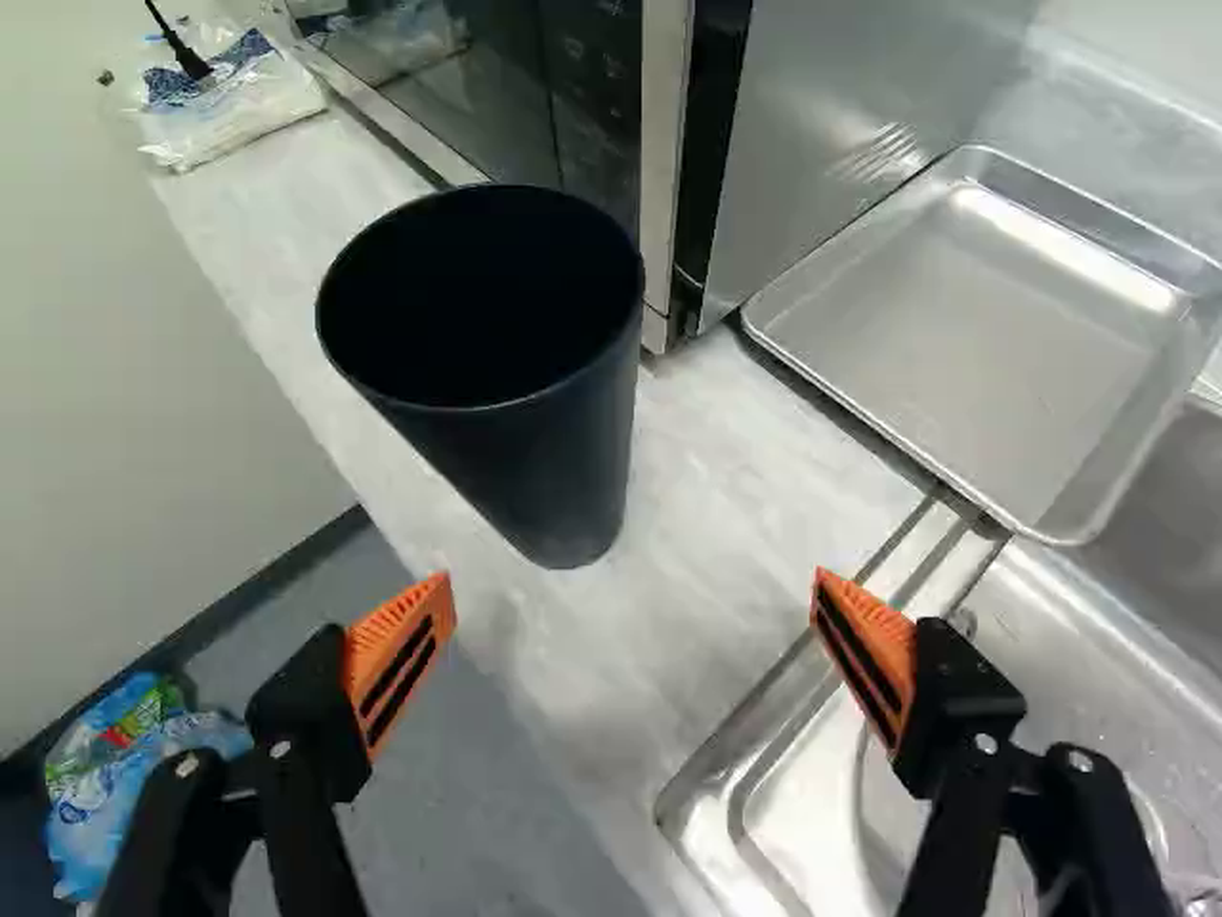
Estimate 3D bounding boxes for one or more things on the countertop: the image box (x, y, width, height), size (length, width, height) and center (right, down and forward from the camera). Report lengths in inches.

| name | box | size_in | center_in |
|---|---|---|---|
| black cup | [317, 185, 326, 384] | [3.5, 3.5, 6.7] | [-1.1, -0.5, 8.1] |

